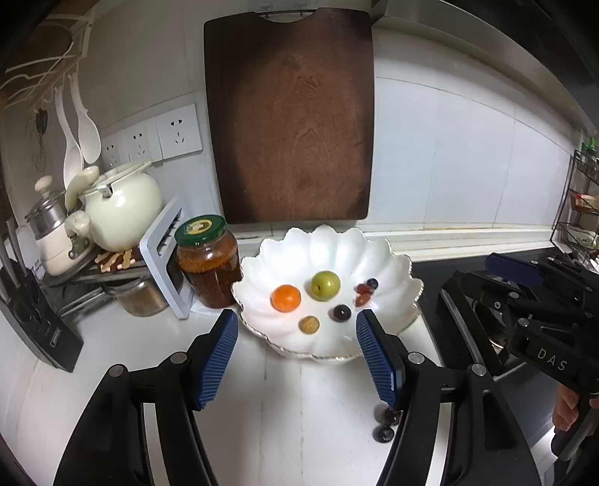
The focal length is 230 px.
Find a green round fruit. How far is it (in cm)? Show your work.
Location: (326, 285)
Edges: (310, 285), (340, 285)
Size in the image = 340 − 310 = 30 px
Physical size ≈ 4.8 cm
Distance from the camera = focal length × physical size / size in the image = 230 × 4.8 / 30 = 36.8 cm
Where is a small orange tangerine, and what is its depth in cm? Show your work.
Location: (285, 298)
Edges: (275, 309), (296, 287)
Size in the image = √((296 − 275)² + (309 − 287)²) = 30 px
Physical size ≈ 4.7 cm
Distance from the camera = focal length × physical size / size in the image = 230 × 4.7 / 30 = 36.0 cm
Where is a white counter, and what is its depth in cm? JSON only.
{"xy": [292, 411], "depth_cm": 23.7}
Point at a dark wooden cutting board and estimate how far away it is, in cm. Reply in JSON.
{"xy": [290, 120], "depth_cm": 31.7}
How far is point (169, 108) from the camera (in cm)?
30.7
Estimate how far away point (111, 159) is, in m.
0.342
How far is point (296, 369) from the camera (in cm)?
28.8
